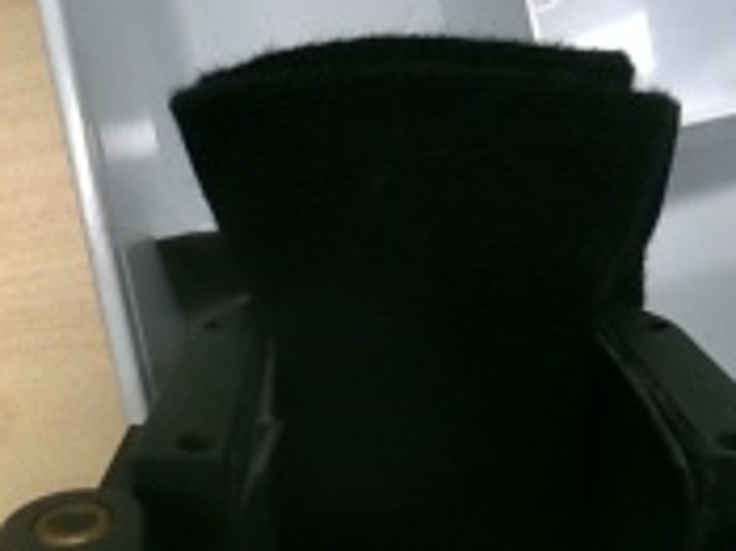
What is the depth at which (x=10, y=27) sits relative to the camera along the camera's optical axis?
180 millimetres

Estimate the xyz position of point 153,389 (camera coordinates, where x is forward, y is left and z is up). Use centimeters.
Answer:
(9.0, 2.1, -1.1)

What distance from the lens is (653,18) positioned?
187mm

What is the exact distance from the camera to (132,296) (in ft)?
0.295

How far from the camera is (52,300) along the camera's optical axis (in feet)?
0.588

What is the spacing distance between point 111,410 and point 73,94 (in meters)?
0.092

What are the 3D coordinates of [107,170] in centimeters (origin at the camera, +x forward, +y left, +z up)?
(10.1, 2.9, 1.2)

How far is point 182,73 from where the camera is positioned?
0.580 feet

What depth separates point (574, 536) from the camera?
0.093 metres

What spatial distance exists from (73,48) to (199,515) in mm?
60

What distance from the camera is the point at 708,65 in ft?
0.615

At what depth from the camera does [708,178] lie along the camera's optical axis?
18.6cm

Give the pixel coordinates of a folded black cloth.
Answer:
[439,359]

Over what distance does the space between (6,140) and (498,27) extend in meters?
0.098
